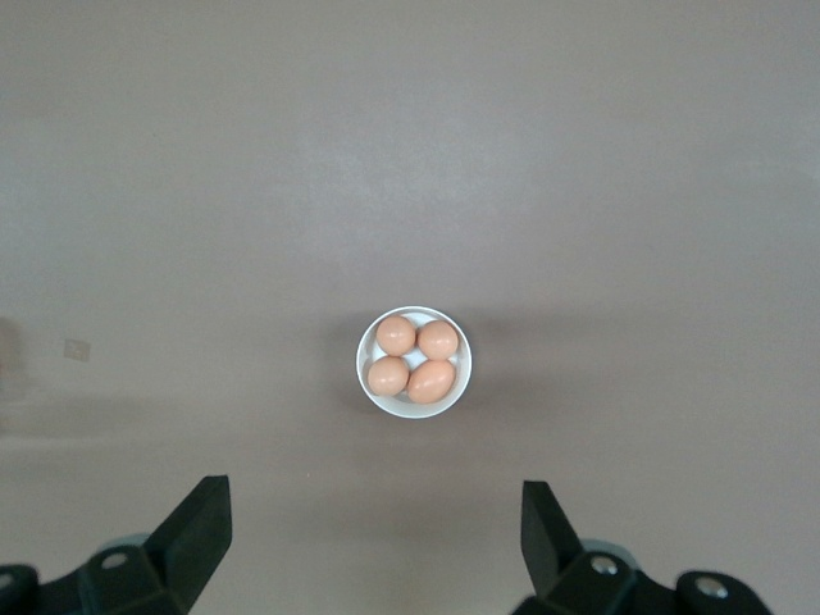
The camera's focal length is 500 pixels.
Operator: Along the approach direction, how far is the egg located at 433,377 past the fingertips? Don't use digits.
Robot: Three hundred forty-two millimetres
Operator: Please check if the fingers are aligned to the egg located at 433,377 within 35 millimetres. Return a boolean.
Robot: False
